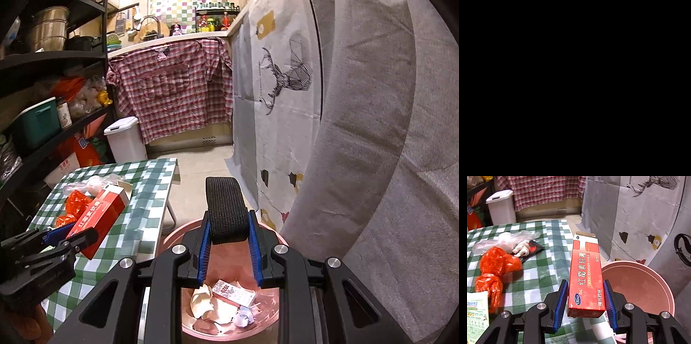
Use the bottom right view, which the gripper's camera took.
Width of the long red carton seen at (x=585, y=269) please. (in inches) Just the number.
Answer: 1.3
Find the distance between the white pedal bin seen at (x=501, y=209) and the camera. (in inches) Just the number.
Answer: 27.5
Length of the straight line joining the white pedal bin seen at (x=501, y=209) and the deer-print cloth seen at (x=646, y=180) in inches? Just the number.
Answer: 35.3
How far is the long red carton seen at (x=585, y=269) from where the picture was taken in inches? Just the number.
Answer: 5.1
